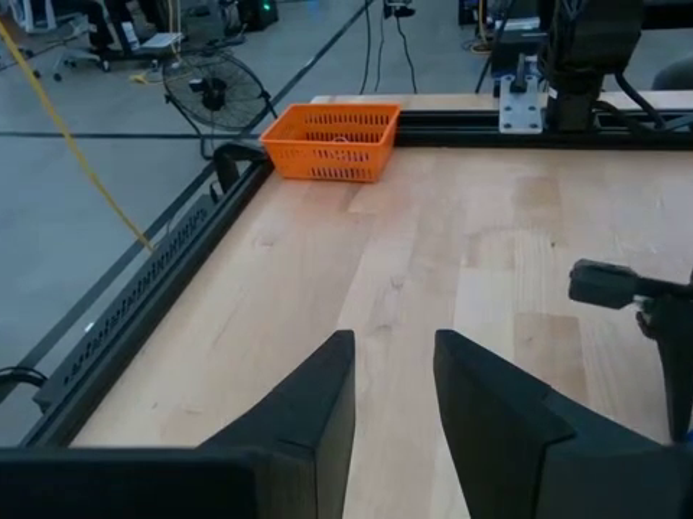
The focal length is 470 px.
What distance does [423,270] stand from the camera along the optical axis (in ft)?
1.404

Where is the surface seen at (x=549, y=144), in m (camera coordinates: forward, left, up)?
(0.568, -0.247, 0.140)

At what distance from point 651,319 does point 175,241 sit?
16.86 inches

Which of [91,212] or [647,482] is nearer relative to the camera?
[647,482]

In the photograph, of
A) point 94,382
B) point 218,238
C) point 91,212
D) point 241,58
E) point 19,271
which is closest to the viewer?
point 94,382

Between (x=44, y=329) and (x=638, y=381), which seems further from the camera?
(x=44, y=329)

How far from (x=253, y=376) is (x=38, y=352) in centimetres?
168.5

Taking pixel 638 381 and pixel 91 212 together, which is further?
pixel 91 212

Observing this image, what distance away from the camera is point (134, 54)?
162.47 inches

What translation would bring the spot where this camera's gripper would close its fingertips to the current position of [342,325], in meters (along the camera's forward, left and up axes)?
(0.277, 0.013, -0.034)

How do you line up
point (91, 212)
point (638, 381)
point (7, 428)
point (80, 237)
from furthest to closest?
point (91, 212), point (80, 237), point (7, 428), point (638, 381)

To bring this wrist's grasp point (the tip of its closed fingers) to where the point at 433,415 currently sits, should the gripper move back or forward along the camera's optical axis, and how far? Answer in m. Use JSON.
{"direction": "forward", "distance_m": 0.204}

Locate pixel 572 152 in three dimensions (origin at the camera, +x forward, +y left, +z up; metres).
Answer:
(0.557, -0.270, 0.128)

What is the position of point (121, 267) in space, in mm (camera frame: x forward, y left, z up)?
(2006, 967, -35)

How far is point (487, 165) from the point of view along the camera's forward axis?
0.558 meters

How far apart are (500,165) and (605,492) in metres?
0.549

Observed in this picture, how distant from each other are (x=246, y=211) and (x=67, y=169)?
9.326 ft

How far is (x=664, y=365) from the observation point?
27.3 cm

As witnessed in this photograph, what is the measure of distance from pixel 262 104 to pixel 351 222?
7.251ft

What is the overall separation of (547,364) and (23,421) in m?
1.572

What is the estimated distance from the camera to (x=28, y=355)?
5.449 feet

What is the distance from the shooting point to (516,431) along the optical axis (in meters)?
0.064

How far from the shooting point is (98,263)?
2046mm

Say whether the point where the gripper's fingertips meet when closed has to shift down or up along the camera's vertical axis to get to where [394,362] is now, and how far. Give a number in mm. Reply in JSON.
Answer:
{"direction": "down", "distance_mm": 57}

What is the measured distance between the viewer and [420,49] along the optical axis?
3665 mm

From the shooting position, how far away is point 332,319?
394 millimetres

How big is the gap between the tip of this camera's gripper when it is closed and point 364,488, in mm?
209
